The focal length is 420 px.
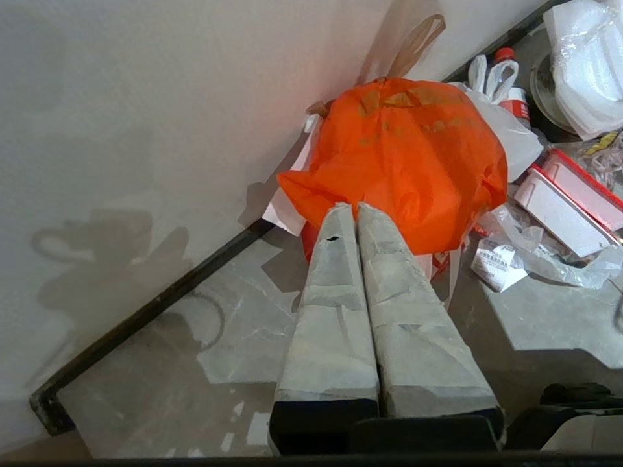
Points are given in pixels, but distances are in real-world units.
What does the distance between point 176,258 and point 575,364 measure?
0.632m

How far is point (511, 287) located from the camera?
2.250ft

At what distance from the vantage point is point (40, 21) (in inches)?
8.73

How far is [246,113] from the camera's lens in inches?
16.34

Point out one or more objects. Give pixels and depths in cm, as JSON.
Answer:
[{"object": "orange bag", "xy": [402, 155], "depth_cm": 41.9}]

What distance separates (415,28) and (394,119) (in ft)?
0.481

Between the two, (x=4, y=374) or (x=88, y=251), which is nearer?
(x=88, y=251)

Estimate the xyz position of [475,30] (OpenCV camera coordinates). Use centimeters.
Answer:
(25.4, -31.5, 64.7)

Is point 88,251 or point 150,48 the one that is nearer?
point 150,48

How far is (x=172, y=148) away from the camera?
38.3 centimetres

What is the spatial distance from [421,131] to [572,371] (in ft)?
1.607

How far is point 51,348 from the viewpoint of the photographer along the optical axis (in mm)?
558

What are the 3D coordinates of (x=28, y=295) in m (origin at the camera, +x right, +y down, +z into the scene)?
(-0.283, 0.062, 0.421)

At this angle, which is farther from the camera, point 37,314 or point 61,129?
point 37,314

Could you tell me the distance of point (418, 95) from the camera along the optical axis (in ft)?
1.444

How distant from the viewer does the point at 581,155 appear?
0.703 m

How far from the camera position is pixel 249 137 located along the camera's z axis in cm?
45.7

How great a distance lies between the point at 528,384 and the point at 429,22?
1.783ft
